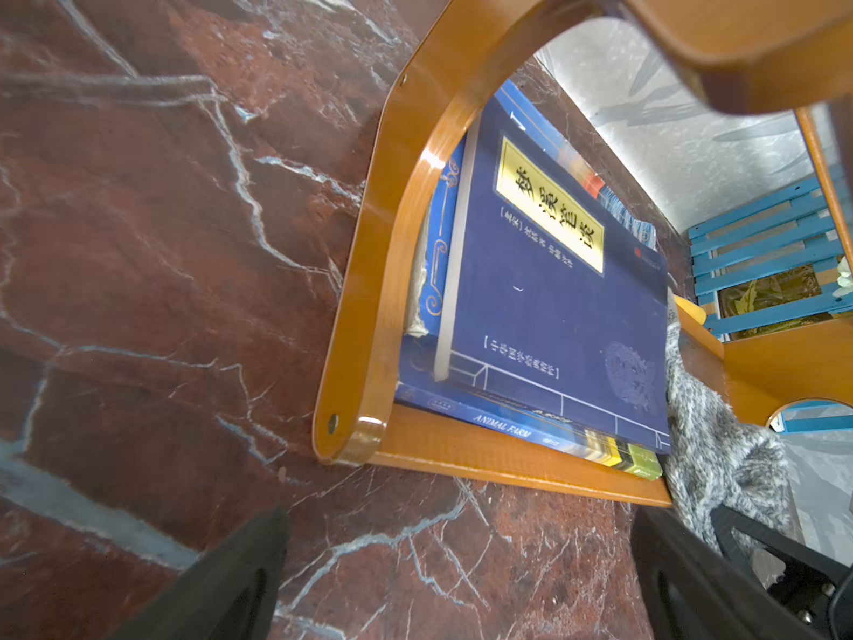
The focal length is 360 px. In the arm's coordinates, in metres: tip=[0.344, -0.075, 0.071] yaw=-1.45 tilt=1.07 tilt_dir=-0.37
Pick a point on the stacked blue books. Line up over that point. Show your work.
Stacked blue books: pixel (547, 290)
Where the gripper would land: (354, 517)
Offset right in the image ≈ 0.063 m
Offset up in the image ≈ 0.091 m
Image right, in the arm's axes = (cos(yaw), sin(yaw)) = (cos(-1.45), sin(-1.45)) = (0.121, -0.993)
Image up, in the arm's axes = (-sin(yaw), cos(yaw)) = (0.993, 0.121)
Move = offset right × image right + offset up × image up = 0.063 × (0.121, -0.993) + 0.091 × (0.993, 0.121) = (0.098, -0.052) m
New position = tip + move = (0.344, -0.075) + (0.098, -0.052) = (0.442, -0.127) m
Length of the move = √(0.098² + (-0.052)²) = 0.111 m
Lined up before the move (within 0.02 m)? 0.111 ≥ 0.02, so no
